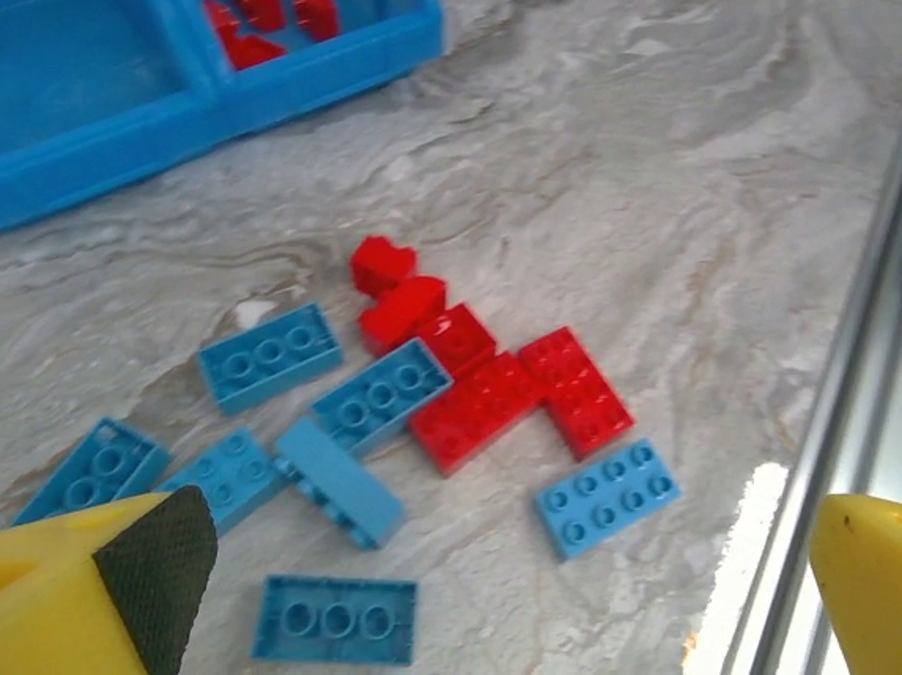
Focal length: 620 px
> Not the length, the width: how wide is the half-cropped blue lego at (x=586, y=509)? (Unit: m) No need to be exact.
about 0.03 m
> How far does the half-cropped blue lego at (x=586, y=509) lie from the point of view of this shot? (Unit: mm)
about 287 mm
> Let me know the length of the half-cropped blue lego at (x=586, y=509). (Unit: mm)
about 66 mm
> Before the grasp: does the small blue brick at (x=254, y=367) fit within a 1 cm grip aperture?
no
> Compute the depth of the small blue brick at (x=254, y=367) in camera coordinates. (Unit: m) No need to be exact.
about 0.30 m
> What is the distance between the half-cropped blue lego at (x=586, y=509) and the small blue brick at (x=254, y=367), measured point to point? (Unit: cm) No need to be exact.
about 17 cm
